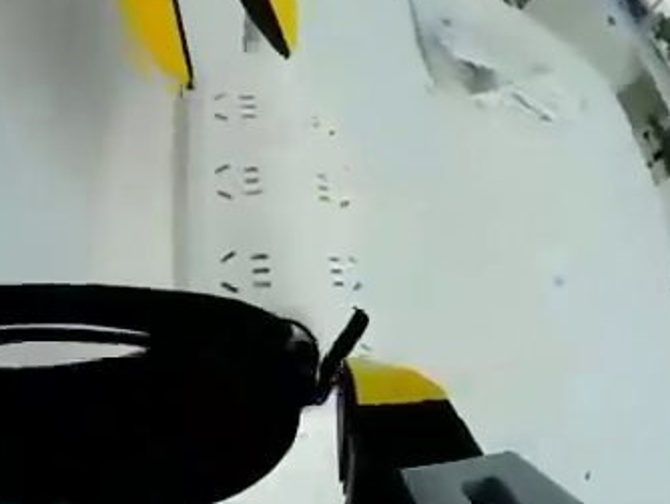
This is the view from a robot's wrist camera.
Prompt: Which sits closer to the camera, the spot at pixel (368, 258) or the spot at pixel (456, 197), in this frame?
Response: Should be the spot at pixel (368, 258).

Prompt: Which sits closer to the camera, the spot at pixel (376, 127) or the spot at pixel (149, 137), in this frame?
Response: Should be the spot at pixel (149, 137).

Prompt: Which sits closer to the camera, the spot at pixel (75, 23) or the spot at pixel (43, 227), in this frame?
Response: Should be the spot at pixel (43, 227).

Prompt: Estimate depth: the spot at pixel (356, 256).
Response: I'd estimate 22.5 cm.

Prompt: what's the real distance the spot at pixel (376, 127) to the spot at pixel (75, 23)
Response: 22.7 cm

